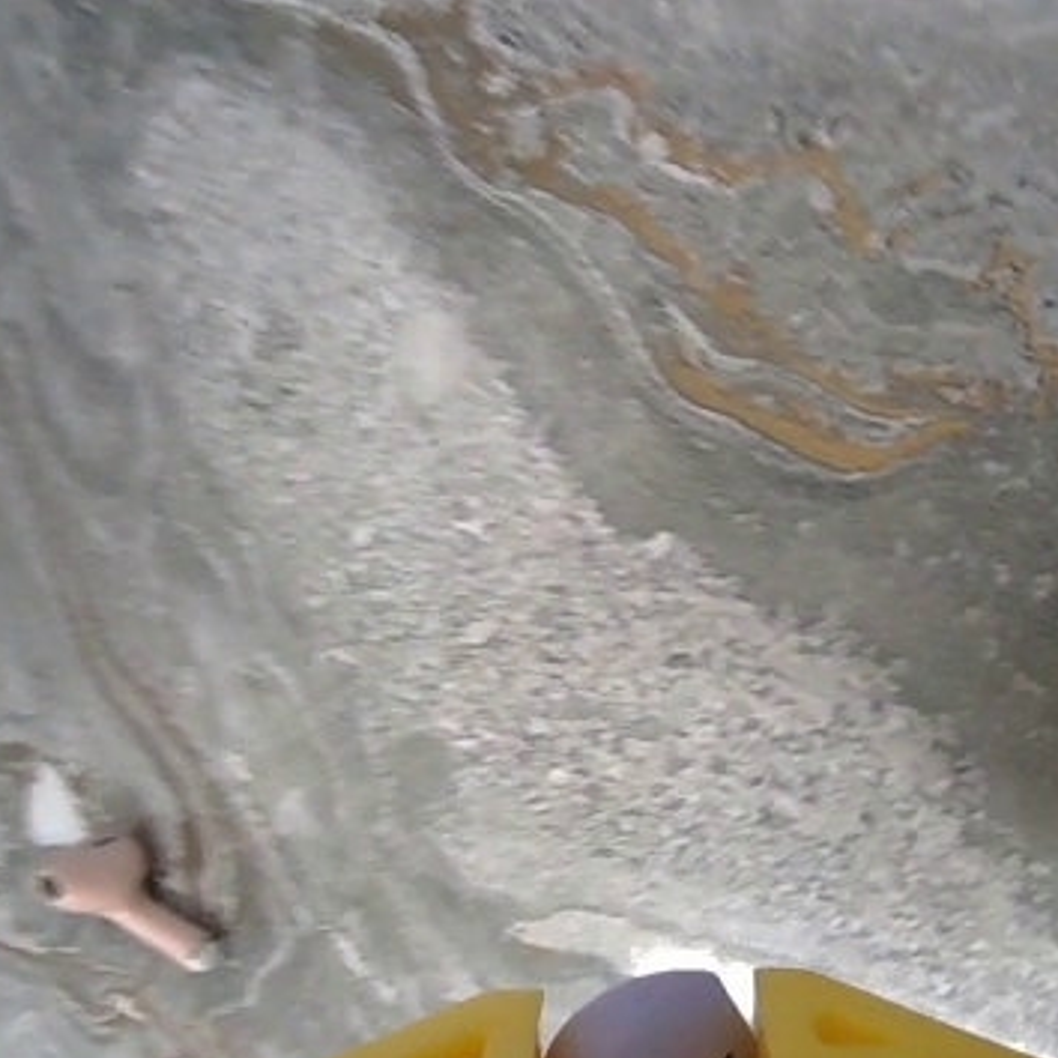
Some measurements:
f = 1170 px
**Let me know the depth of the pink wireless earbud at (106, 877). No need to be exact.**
7 inches

